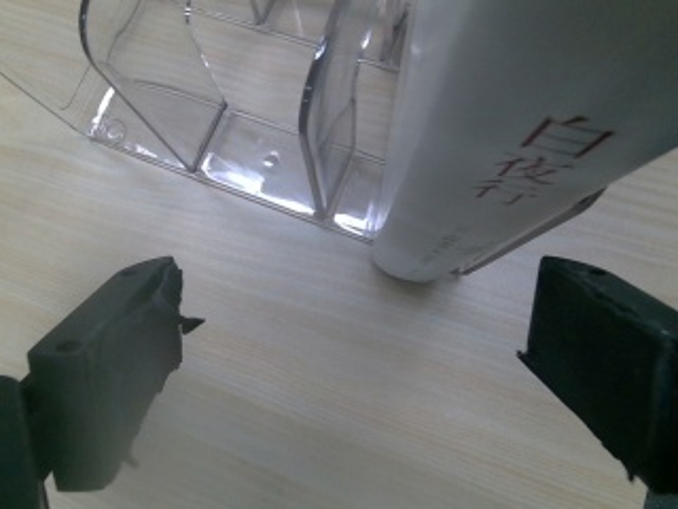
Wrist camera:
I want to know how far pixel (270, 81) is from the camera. Close to 27.0 cm.
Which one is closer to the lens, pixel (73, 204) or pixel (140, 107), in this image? Pixel (140, 107).
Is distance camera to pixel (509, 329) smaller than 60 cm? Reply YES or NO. YES.
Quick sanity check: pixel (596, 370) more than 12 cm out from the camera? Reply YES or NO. NO.
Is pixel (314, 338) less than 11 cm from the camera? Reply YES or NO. NO.
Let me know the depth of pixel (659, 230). Around 24.3 cm.
